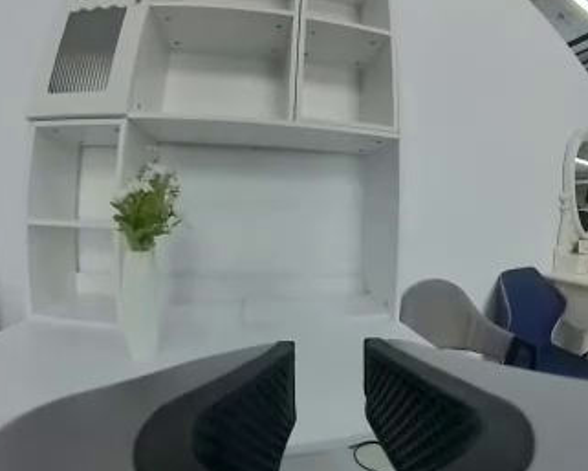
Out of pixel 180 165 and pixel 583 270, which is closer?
pixel 180 165

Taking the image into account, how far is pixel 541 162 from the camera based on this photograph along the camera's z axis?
42.49 inches

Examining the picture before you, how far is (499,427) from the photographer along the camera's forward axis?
0.05 metres

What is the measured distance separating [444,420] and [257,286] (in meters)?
0.86

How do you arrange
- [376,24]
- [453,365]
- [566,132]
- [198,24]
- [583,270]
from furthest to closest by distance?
[566,132] → [583,270] → [376,24] → [198,24] → [453,365]

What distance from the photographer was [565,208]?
1.12 meters

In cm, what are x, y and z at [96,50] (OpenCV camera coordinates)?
(-51.3, -44.8, 54.3)

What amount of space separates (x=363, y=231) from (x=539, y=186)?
1.05m

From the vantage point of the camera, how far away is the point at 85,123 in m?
0.57

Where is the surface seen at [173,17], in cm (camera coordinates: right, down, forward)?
(-35.3, -59.1, 61.6)

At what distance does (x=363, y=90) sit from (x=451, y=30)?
617mm

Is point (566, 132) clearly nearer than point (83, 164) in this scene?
No

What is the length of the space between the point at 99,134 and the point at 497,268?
156.6 centimetres

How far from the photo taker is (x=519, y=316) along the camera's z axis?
96.2cm

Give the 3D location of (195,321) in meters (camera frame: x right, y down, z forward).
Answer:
(-0.263, 0.229, 0.716)

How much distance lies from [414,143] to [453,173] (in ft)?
0.70

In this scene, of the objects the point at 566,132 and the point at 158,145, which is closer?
the point at 158,145

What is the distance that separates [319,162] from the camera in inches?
35.65

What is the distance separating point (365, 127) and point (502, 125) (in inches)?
35.00

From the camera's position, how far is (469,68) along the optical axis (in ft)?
3.15

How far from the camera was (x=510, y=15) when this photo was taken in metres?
0.99

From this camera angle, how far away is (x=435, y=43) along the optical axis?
0.92m

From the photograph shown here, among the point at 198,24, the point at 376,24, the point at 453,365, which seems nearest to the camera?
the point at 453,365
